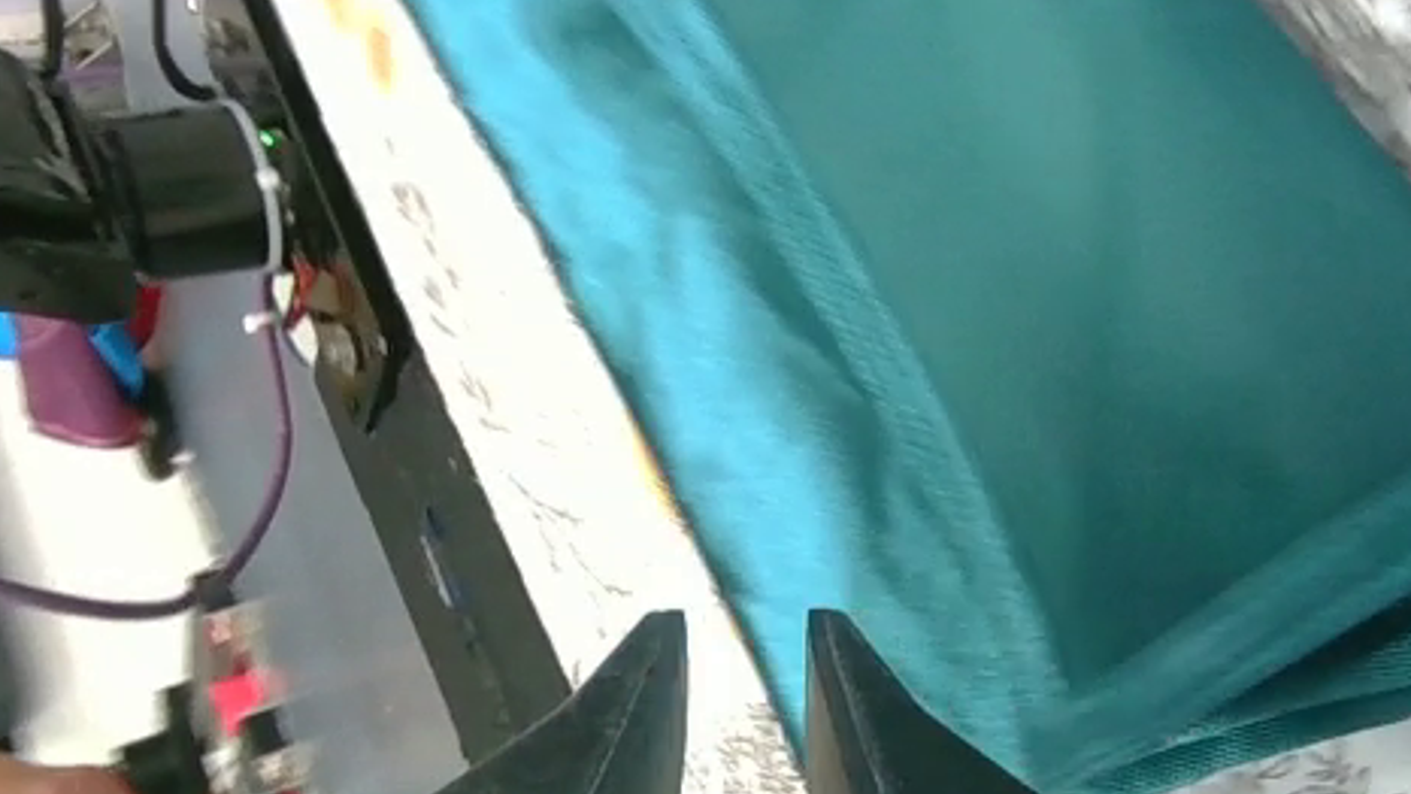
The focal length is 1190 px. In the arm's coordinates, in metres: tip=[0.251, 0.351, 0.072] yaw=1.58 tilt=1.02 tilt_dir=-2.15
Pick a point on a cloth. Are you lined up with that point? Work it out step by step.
Cloth: pixel (1040, 340)
Where the gripper would land if lowered vertically: (1017, 539)
Error right in the picture: about 0.000 m
Error up in the picture: about 0.030 m
Picture right, in the arm's axes = (cos(yaw), sin(yaw)) = (cos(1.58), sin(1.58)) = (-0.009, 1.000)
Picture up, in the arm's axes = (-sin(yaw), cos(yaw)) = (-1.000, -0.009)
Move = error right * picture right + error up * picture up = 0.000 * (-0.009, 1.000) + 0.030 * (-1.000, -0.009) = (-0.030, 0.000) m
New position = tip + move = (0.251, 0.351) + (-0.030, 0.000) = (0.221, 0.351) m
Length of the move = sqrt((-0.030)^2 + 0.000^2) = 0.030 m
Lined up (within 0.02 m)? 0.030 >= 0.02, so no
